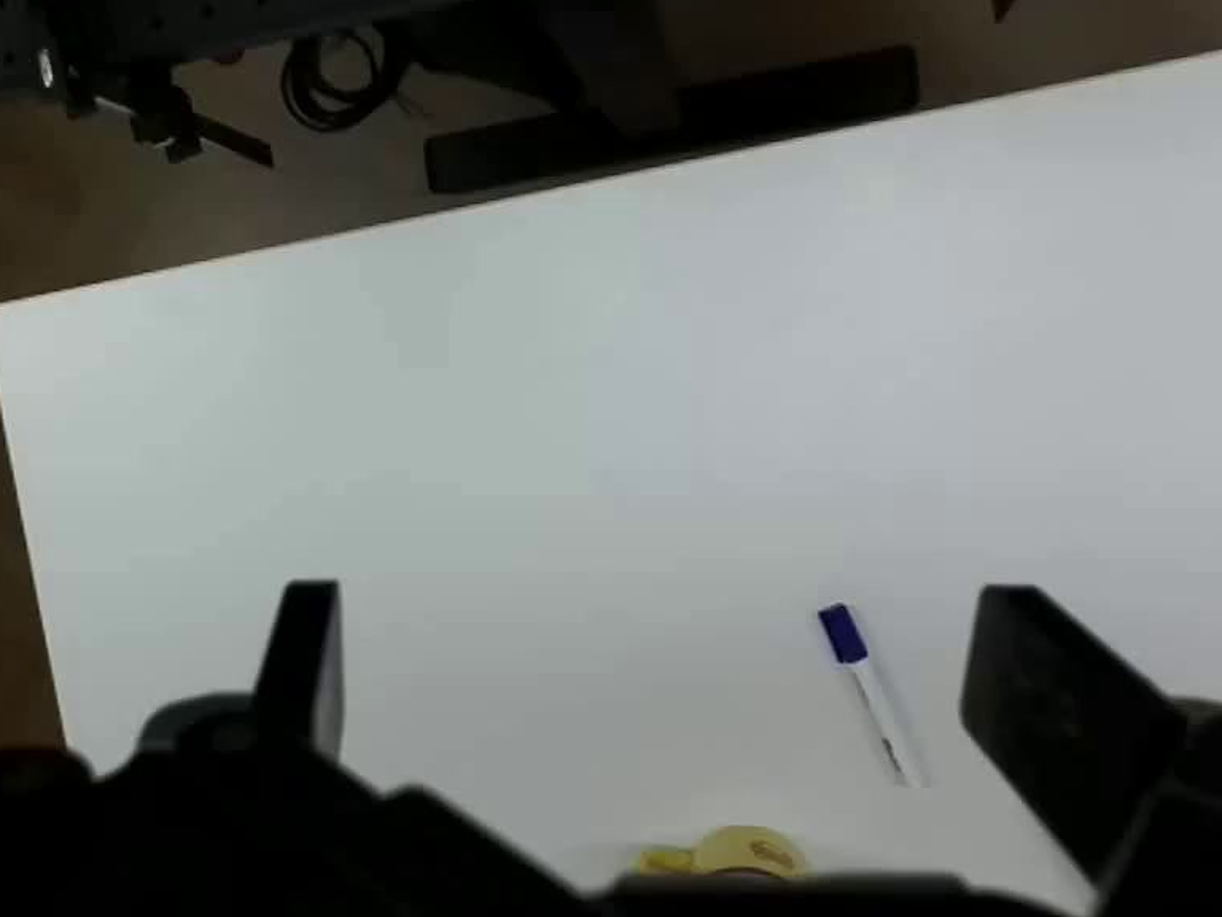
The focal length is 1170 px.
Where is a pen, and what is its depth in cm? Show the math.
Position in the image: (850, 647)
Edges: (829, 607), (914, 786)
Apparent size = √((914 - 829)² + (786 - 607)²) = 198 px
Real size ≈ 13.2 cm
Distance from the camera = focal length · real size / apparent size = 1170 · 13.2 / 198 = 78.0 cm
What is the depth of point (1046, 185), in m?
0.721
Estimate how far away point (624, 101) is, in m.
1.150
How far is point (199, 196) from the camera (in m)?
1.767
